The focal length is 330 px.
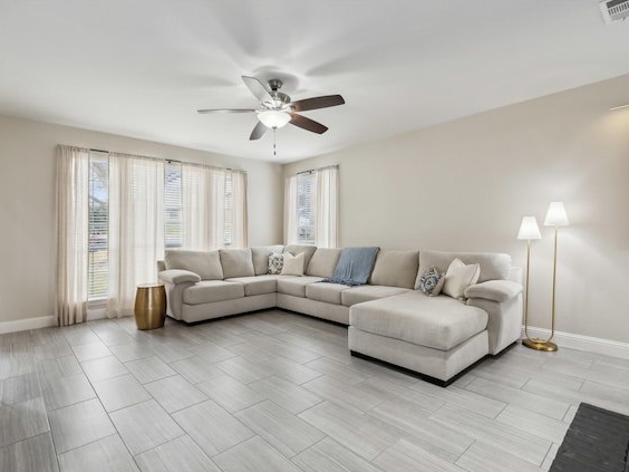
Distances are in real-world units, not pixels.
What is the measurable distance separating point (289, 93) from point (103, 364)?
3.11 meters

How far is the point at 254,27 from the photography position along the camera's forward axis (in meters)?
2.25

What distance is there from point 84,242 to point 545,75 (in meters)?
5.60

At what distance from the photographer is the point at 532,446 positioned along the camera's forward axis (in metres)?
1.87

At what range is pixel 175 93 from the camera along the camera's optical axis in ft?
10.8

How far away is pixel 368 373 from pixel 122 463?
1841 millimetres

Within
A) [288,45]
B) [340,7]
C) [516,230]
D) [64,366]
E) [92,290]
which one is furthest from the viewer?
[92,290]

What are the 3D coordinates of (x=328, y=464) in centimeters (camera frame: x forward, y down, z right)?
(170, 117, 7)

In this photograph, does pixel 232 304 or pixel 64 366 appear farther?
pixel 232 304

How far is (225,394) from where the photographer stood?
243 centimetres

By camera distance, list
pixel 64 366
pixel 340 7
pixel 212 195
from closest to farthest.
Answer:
pixel 340 7 < pixel 64 366 < pixel 212 195

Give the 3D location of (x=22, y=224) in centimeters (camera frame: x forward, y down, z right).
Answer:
(397, -14, -360)

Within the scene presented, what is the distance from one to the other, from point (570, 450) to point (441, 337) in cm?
92

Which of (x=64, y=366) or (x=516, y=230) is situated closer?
(x=64, y=366)

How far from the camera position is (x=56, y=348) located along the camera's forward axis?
3.35 metres

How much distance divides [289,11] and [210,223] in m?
4.10

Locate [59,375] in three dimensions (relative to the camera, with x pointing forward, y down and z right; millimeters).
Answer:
(2729, 1177, -2153)

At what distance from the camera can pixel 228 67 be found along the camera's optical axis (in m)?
2.77

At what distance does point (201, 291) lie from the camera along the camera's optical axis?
425 cm

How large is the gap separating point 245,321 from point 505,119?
4.02m

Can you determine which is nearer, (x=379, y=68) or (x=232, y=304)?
(x=379, y=68)

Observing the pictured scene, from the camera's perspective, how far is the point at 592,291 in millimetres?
3298

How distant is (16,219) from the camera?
392cm
